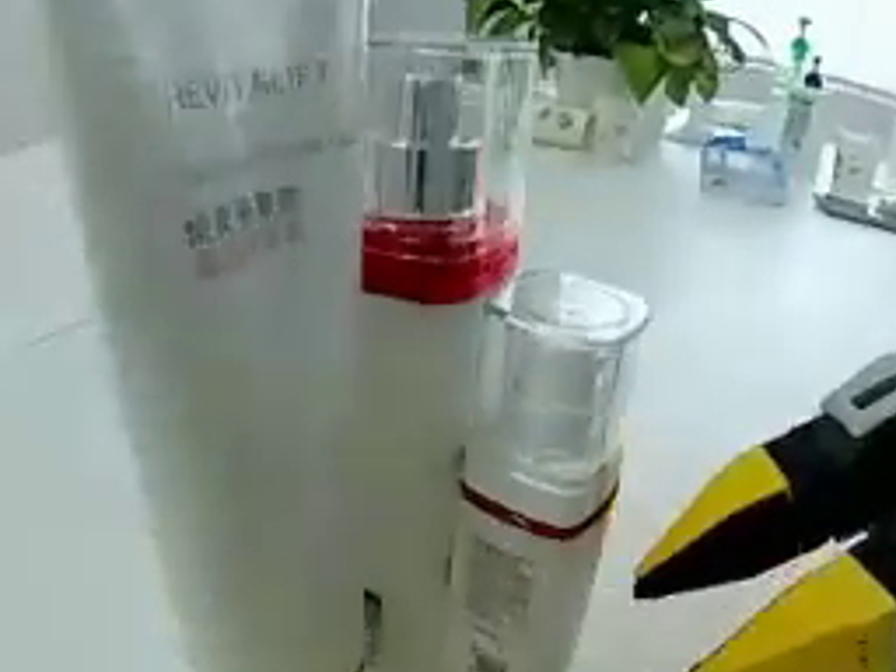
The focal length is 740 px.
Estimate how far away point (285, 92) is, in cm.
9.7
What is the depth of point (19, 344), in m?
0.357
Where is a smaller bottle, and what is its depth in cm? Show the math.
Position in the image: (540, 481)
Edge pixels: (458, 489), (606, 519)
Size in the image = √((606 - 458)² + (519 - 489)²) = 151 px
Physical size ≈ 3.1 cm
Distance = focal length × physical size / size in the image = 740 × 3.1 / 151 = 15.2 cm
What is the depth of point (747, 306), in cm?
48.7
